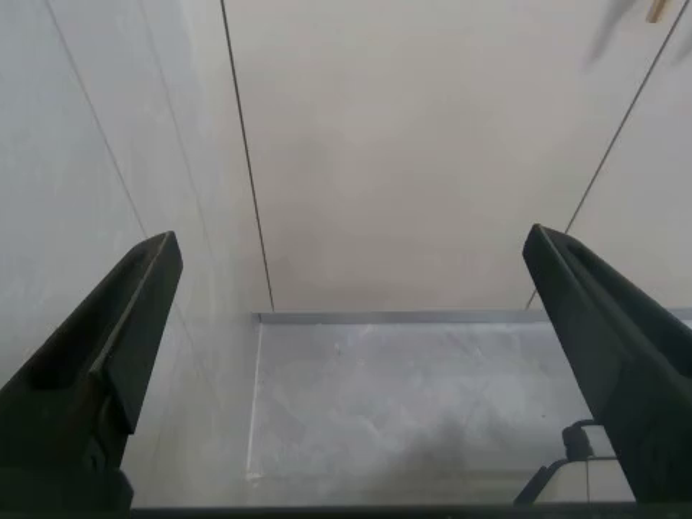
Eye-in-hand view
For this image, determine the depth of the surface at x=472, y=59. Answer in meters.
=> 0.424 meters
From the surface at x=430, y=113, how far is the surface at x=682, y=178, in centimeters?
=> 32.3 centimeters
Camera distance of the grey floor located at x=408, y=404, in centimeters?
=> 73.1 centimeters
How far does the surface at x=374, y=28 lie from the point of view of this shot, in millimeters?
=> 397 millimeters
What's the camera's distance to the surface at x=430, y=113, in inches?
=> 18.2 inches
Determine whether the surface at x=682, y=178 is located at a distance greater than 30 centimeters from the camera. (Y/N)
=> Y
